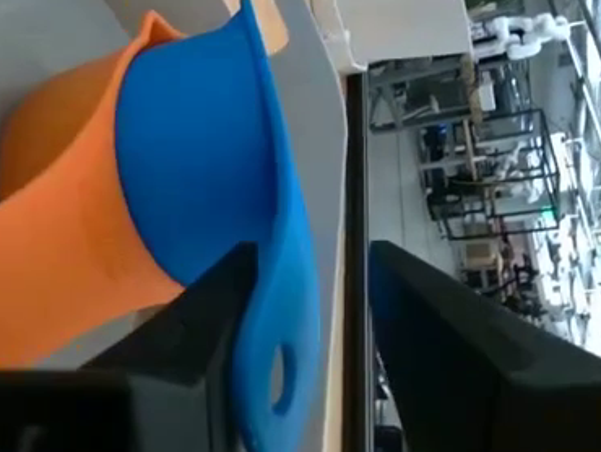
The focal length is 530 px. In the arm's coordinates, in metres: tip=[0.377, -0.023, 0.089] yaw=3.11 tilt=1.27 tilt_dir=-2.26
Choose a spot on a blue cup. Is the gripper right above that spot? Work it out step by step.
Blue cup: at (202, 155)
Where the gripper would land: (133, 288)
Gap right in the picture ≈ -0.013 m (as if seen from straight overhead; perspective puts the point's pixel right of the landing spot)
Gap up in the picture ≈ 0.025 m
Picture right, in the arm's axes = (cos(yaw), sin(yaw)) = (cos(3.11), sin(3.11)) = (-1.000, 0.032)
Picture up, in the arm's axes = (-sin(yaw), cos(yaw)) = (-0.032, -1.000)
Move = gap right × picture right + gap up × picture up = -0.013 × (-1.000, 0.032) + 0.025 × (-0.032, -1.000) = (0.012, -0.025) m
Goal = tip + move = (0.377, -0.023) + (0.012, -0.025) = (0.389, -0.048) m
Distance to move = √(0.012² + (-0.025)²) = 0.028 m
Lined up (within 0.02 m)? 0.028 ≥ 0.02, so no
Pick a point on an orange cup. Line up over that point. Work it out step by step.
Orange cup: at (64, 234)
Where the gripper would land: (133, 288)
Gap right in the picture ≈ -0.024 m
Gap up in the picture ≈ 0.005 m
Picture right, in the arm's axes = (cos(yaw), sin(yaw)) = (cos(3.11), sin(3.11)) = (-1.000, 0.032)
Picture up, in the arm's axes = (-sin(yaw), cos(yaw)) = (-0.032, -1.000)
Move = gap right × picture right + gap up × picture up = -0.024 × (-1.000, 0.032) + 0.005 × (-0.032, -1.000) = (0.024, -0.006) m
Goal = tip + move = (0.377, -0.023) + (0.024, -0.006) = (0.401, -0.029) m
Distance to move = √(0.024² + (-0.006)²) = 0.025 m
Lined up already (within 0.02 m)? 0.025 ≥ 0.02, so no
